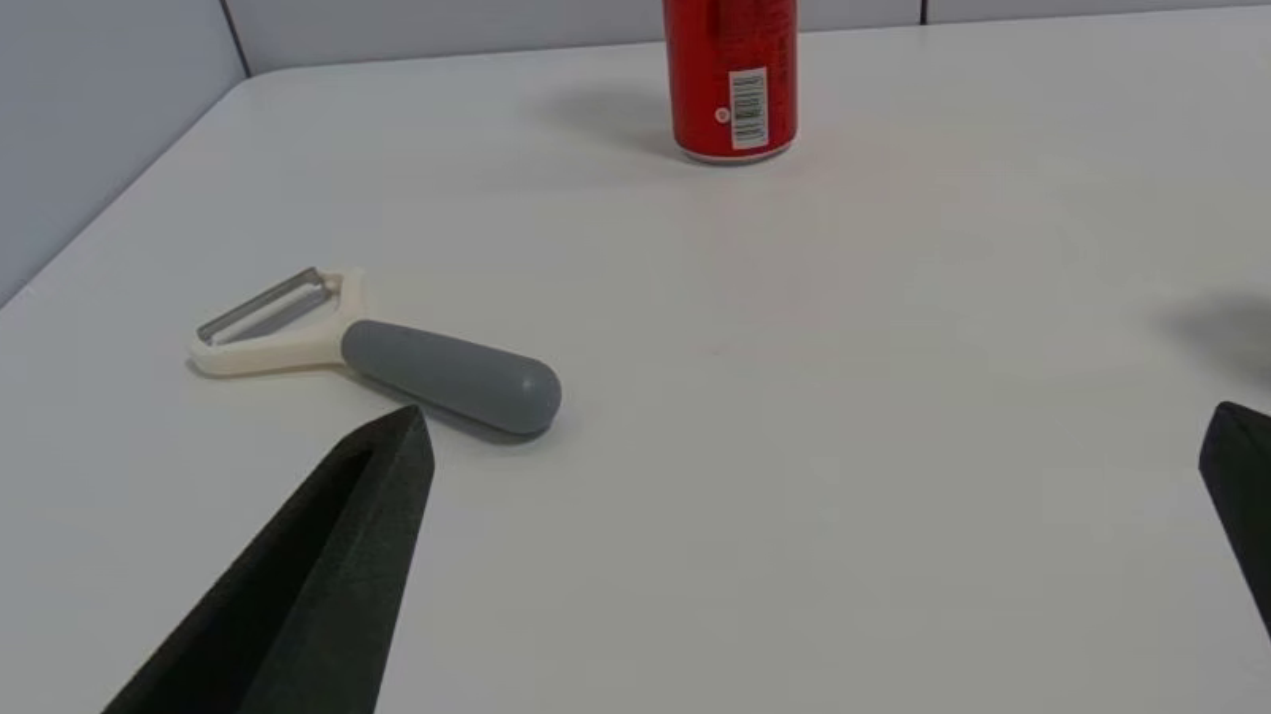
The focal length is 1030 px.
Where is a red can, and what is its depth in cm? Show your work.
Location: (733, 99)
Edges: (665, 31), (795, 29)
Size in the image = sqrt((795 - 665)^2 + (31 - 29)^2) = 130 px
Real size ≈ 5.5 cm
Distance = focal length * real size / size in the image = 1030 * 5.5 / 130 = 43.6 cm
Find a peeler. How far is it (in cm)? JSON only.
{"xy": [487, 384], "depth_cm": 30.3}
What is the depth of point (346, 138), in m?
0.516
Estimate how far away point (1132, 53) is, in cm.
54.3
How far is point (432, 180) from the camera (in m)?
0.471
